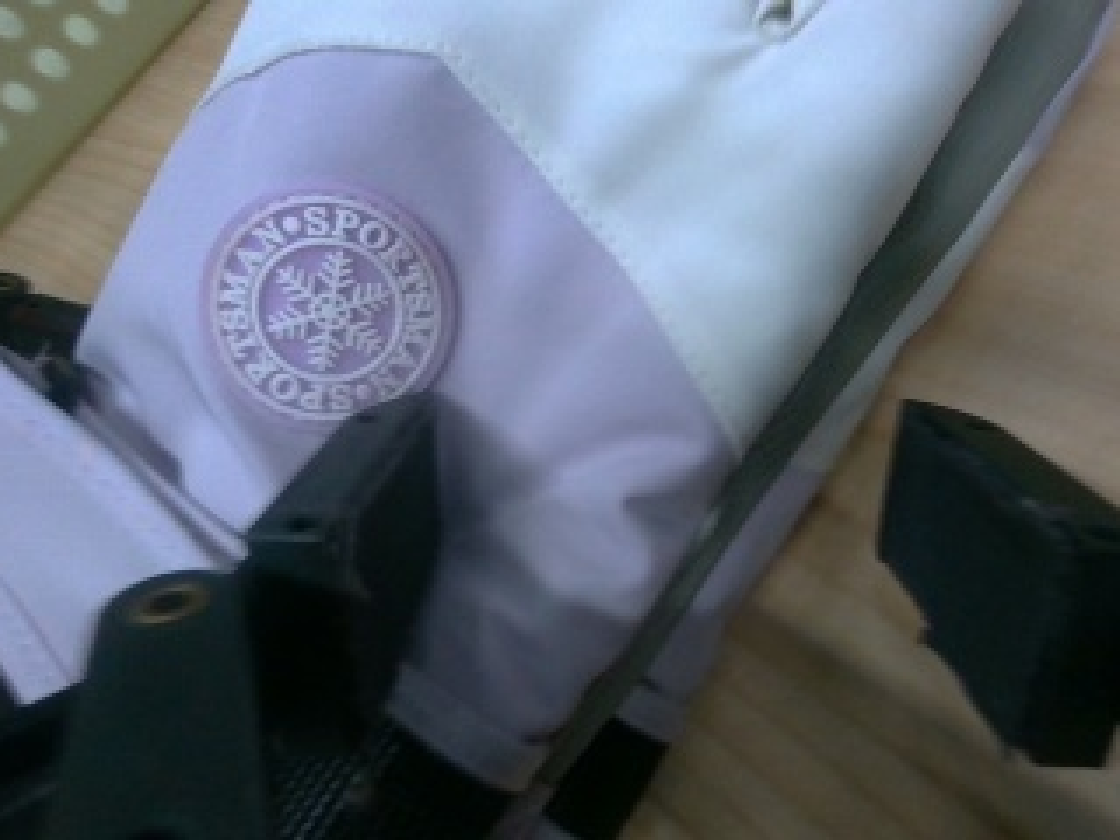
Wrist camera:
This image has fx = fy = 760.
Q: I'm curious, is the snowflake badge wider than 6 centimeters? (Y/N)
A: N
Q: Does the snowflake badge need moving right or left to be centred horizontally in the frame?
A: right
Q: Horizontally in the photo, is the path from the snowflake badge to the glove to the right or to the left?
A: right
